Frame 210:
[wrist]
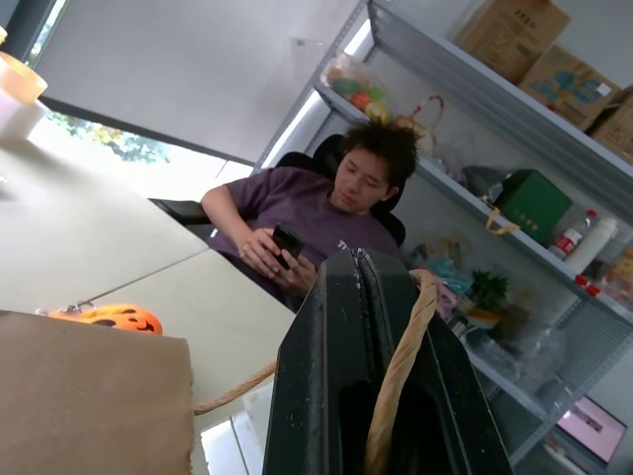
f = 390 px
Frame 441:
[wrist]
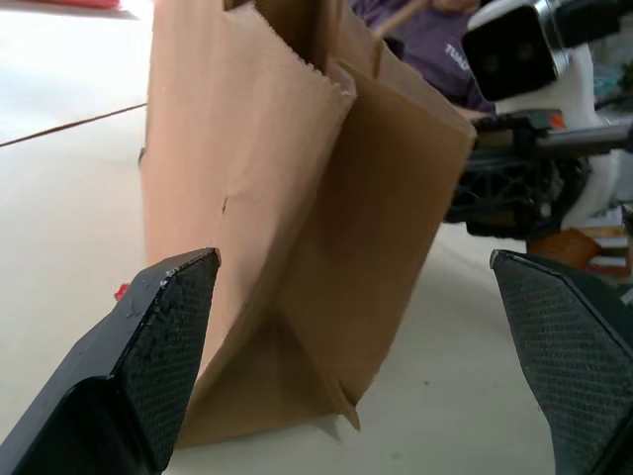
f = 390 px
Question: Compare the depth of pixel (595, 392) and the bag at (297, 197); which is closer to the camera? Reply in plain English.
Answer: In this photo, of pixel (595, 392) and the bag at (297, 197), the one closer to the camera is pixel (595, 392).

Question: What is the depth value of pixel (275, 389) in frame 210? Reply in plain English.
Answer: In camera coordinates, pixel (275, 389) in frame 210 has a depth of 6.2 centimetres.

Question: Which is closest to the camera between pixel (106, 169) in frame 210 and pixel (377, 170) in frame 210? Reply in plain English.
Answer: Comparing how far pixel (106, 169) in frame 210 and pixel (377, 170) in frame 210 are from the camera, the nearer is pixel (106, 169) in frame 210.

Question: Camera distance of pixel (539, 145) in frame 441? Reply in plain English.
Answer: From where the picture was taken, pixel (539, 145) in frame 441 is about 16.1 centimetres away.

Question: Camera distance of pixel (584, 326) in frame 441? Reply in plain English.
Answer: The z-distance from the camera to pixel (584, 326) in frame 441 is 6.6 centimetres.

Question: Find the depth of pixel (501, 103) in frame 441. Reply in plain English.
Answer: In camera coordinates, pixel (501, 103) in frame 441 has a depth of 20.9 centimetres.

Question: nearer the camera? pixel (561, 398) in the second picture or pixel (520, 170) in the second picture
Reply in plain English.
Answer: Comparing how far pixel (561, 398) in the second picture and pixel (520, 170) in the second picture are from the camera, the nearer is pixel (561, 398) in the second picture.

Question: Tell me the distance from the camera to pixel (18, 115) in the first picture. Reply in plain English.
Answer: The camera is separated from pixel (18, 115) in the first picture by 50.8 centimetres.

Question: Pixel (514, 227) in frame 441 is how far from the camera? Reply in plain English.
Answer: The camera depth at pixel (514, 227) in frame 441 is 18.3 centimetres.

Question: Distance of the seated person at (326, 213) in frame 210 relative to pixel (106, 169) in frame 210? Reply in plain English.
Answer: The estimated distance from the seated person at (326, 213) in frame 210 to pixel (106, 169) in frame 210 is 62.1 centimetres.

